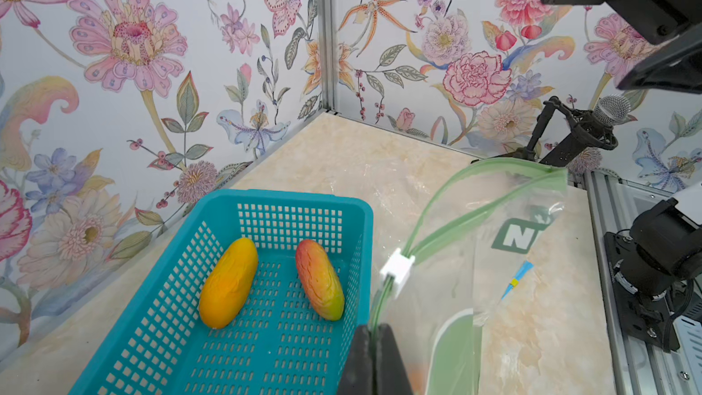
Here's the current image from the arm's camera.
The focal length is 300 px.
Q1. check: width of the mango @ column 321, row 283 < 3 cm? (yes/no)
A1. no

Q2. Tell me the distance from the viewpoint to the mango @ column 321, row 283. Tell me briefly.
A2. Looking through the camera, the mango @ column 321, row 283 is about 41.8 cm away.

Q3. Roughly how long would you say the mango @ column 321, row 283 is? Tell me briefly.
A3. The physical length of the mango @ column 321, row 283 comes to roughly 11.9 cm.

